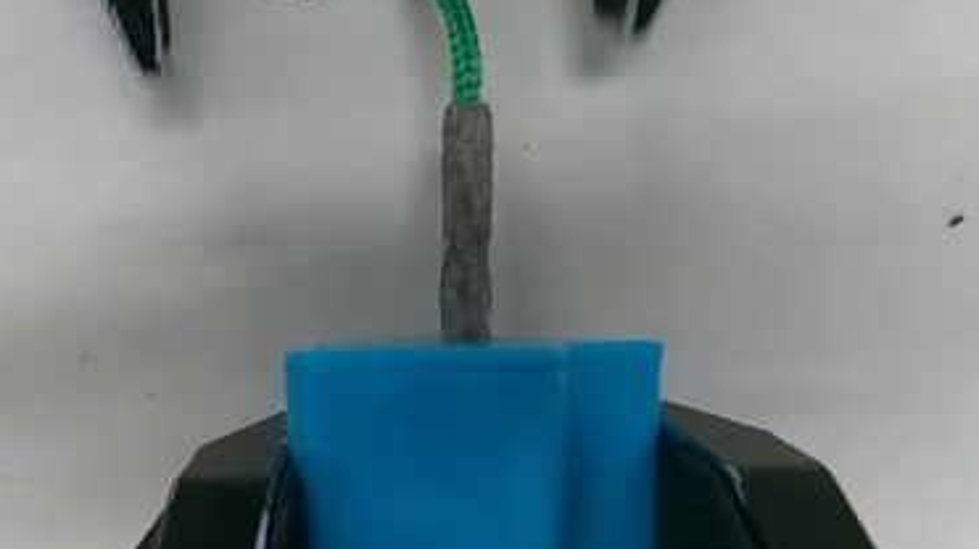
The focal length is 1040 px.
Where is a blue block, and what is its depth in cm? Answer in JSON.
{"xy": [473, 476], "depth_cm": 8.0}
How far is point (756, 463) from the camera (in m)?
0.077
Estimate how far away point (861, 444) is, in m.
0.112
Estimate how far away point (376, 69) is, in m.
0.107
